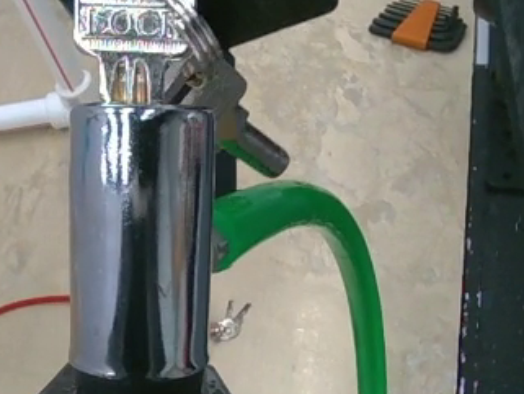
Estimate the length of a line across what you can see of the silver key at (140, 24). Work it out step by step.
True size ≈ 1.5 cm
Edges: (75, 21), (181, 26)
Size in pixels = √((181 - 75)² + (26 - 21)²) = 106 px
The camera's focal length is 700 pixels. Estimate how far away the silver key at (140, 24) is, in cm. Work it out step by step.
Depth = focal length · true size / size in pixels = 700 · 1.5 / 106 = 9.9 cm
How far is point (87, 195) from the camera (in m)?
0.099
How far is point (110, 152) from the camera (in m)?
0.096
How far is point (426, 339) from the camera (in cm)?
48.7
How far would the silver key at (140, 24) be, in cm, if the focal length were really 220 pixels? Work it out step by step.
Depth = focal length · true size / size in pixels = 220 · 1.5 / 106 = 3.1 cm
